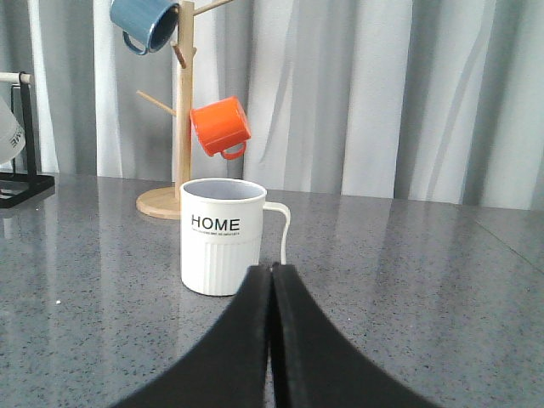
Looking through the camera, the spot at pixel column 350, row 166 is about 762 mm away.
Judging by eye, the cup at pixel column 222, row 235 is 377 mm from the camera.
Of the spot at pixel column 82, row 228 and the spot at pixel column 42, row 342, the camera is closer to the spot at pixel column 42, row 342.
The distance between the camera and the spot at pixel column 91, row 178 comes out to 763 mm.
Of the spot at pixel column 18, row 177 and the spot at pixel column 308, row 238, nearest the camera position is the spot at pixel column 308, row 238.
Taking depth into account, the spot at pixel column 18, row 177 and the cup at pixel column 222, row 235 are 484 mm apart.
